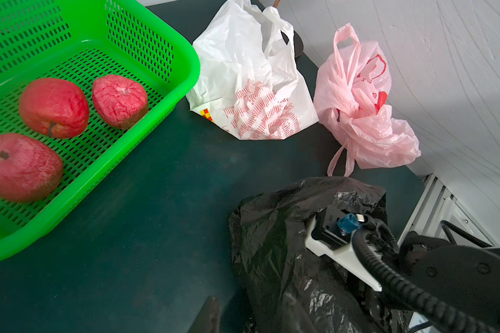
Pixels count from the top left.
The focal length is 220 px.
Estimate how much forward motion is left before the fingertips come level with the red apple located at column 16, row 167. -> approximately 6.4 in
How far does the hand have to reach forward to get level with the pink bag located at column 380, row 140? -> approximately 11.7 in
Is the red apple located at column 16, row 167 further left than the gripper is? -> yes
What direction, left or right, puts the gripper in line with the pink bag located at column 380, row 140? -> right
